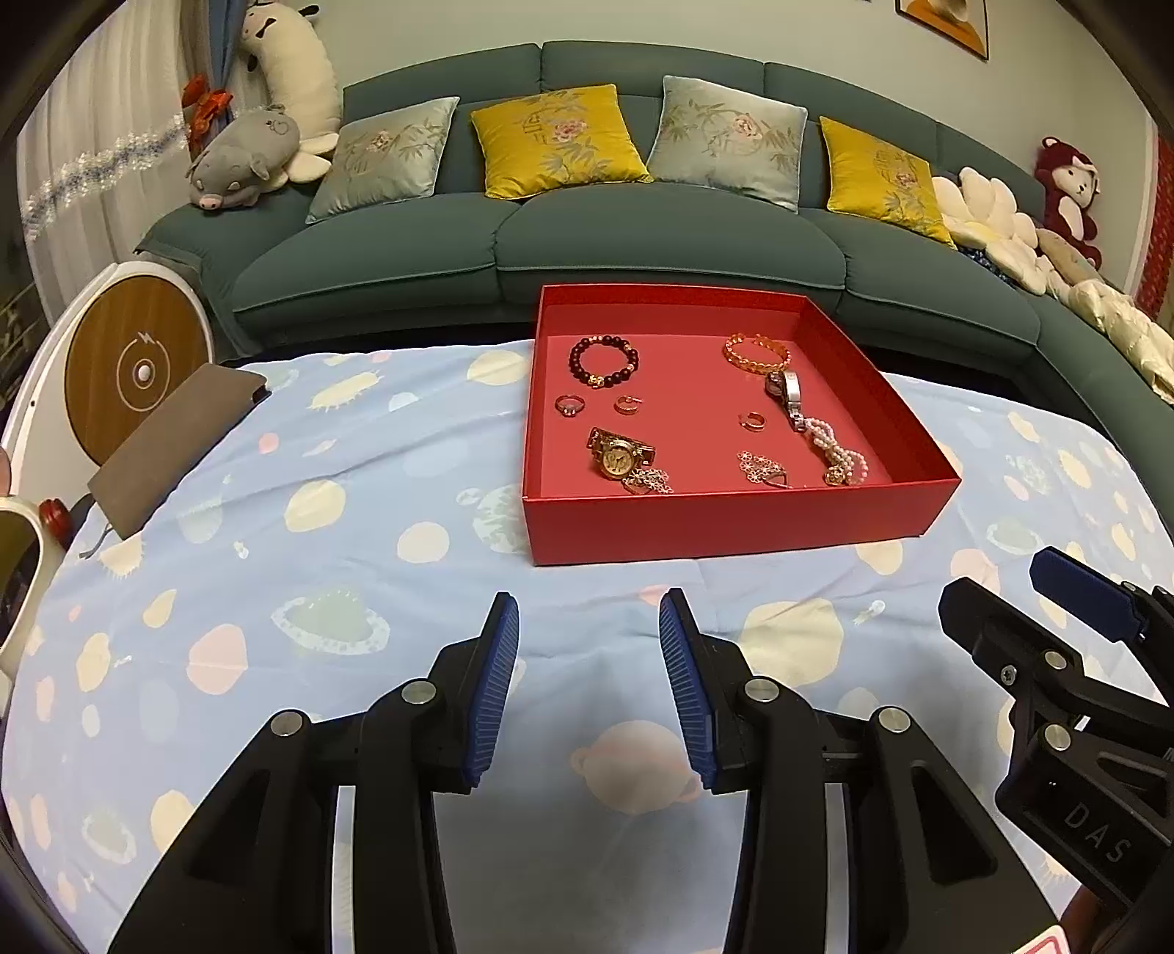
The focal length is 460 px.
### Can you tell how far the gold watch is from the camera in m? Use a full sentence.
The distance between the lens and the gold watch is 0.256 metres.

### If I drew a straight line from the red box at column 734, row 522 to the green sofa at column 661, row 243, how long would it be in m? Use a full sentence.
Between the red box and the green sofa, the distance is 0.721 metres.

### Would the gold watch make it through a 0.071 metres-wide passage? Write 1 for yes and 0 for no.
1

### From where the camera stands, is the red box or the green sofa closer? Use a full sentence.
Between the red box and the green sofa, the one more in the foreground is the red box.

